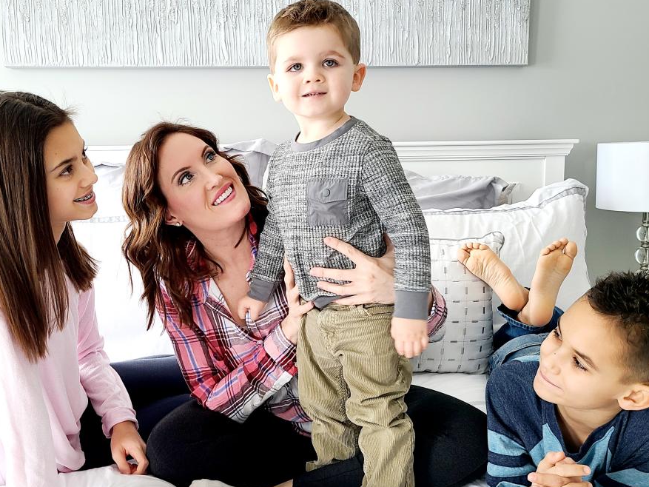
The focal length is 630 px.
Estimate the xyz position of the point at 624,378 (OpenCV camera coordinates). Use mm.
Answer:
(473, 213, 1034)

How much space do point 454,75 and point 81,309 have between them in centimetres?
187

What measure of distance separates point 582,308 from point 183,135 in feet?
2.68

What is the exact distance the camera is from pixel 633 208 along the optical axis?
7.94ft

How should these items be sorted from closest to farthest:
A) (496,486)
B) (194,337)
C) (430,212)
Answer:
(496,486)
(194,337)
(430,212)

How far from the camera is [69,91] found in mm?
2474

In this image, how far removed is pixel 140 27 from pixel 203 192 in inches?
56.6

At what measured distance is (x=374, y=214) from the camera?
1.24 m

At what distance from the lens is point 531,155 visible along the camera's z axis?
2.61 meters

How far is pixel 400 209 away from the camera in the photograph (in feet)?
3.76

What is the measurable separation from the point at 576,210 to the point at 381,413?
124cm

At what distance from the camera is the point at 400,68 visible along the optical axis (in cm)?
261

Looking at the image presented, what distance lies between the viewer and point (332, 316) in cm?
120

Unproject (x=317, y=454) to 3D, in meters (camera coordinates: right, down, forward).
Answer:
(-0.02, 0.42, 1.27)

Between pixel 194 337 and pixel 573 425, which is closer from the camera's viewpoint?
pixel 573 425

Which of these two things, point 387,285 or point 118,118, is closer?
point 387,285

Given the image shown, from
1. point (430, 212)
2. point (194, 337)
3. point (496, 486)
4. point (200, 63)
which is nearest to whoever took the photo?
point (496, 486)

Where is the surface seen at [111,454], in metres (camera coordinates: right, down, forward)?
(-0.43, 0.43, 1.27)

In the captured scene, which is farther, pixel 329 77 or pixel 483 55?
pixel 483 55

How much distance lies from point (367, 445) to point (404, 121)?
5.76 feet

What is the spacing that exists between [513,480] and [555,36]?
209 cm

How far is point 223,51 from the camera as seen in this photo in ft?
8.11

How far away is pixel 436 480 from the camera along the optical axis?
1.16m
